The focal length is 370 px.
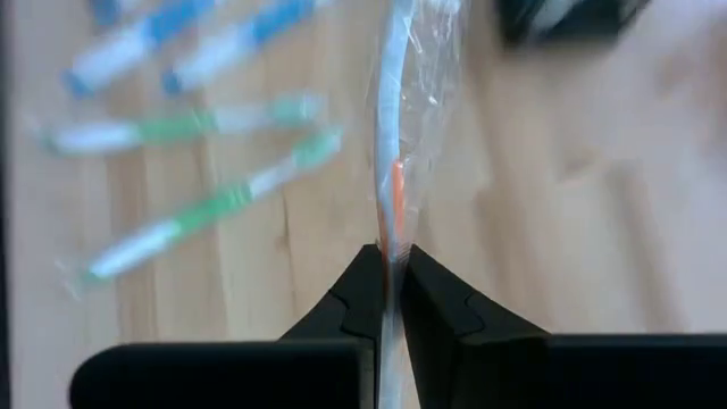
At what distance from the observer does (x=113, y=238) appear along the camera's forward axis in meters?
0.24

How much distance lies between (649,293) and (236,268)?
25.7 cm

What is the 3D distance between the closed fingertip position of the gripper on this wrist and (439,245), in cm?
13.1

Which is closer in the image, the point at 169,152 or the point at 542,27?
the point at 542,27

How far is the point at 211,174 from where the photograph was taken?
0.24 meters

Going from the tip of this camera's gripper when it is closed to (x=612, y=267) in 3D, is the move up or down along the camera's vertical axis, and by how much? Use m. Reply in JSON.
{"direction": "down", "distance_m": 0.022}

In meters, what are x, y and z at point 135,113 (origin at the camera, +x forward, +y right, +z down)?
(0.252, -0.155, -0.061)

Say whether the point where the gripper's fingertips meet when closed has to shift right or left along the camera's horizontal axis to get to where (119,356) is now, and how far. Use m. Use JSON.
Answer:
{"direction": "left", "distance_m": 0.033}

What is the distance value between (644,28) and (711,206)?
121 millimetres

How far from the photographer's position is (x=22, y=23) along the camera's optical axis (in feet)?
0.88

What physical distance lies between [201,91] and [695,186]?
326 mm

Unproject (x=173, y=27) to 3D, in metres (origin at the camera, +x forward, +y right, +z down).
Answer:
(0.258, -0.133, -0.122)

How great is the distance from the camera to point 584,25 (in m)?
0.23

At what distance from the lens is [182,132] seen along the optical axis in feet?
0.81

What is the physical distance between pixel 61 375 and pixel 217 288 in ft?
0.38

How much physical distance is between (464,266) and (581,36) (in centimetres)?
16.6

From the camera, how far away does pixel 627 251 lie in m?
0.23

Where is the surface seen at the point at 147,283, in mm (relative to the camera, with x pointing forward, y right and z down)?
(239, -140, 54)

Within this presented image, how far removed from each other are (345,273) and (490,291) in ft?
0.56

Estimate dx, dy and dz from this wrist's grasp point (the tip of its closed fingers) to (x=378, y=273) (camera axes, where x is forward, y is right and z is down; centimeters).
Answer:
(-2.4, -0.7, -0.2)

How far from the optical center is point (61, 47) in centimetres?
26.2

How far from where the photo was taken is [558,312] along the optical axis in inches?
8.85

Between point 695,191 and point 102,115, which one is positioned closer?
point 695,191

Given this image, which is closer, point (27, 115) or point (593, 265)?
point (593, 265)

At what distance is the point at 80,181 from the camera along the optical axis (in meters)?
0.25
